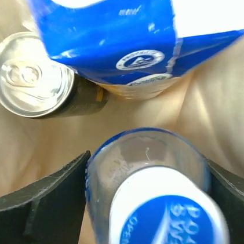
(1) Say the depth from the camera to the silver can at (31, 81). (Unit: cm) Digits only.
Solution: 15.1
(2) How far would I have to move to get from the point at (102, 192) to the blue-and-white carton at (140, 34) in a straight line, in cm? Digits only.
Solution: 6.9
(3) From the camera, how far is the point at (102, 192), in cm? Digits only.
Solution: 10.2
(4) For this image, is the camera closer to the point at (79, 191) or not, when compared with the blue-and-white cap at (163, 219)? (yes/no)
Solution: no
